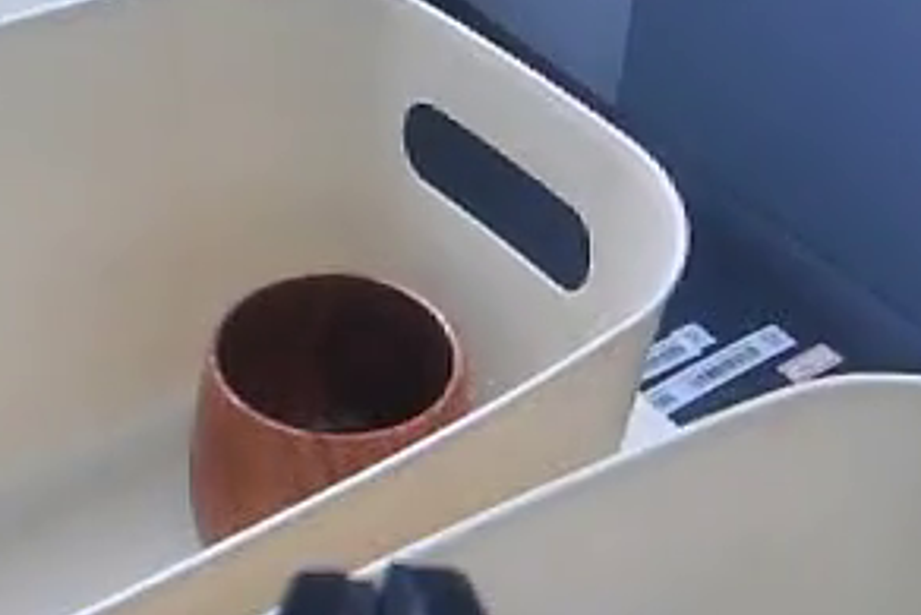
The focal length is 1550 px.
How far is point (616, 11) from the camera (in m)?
1.064
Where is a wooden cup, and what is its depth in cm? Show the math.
Location: (329, 405)
Opposite edges: (190, 442), (436, 315)
Apparent size = √((436 - 190)² + (442 - 315)²) = 277 px
Real size ≈ 7.2 cm
Distance from the camera = focal length · real size / apparent size = 1550 · 7.2 / 277 = 40.3 cm
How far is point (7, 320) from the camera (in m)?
0.428
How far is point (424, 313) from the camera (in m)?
0.409
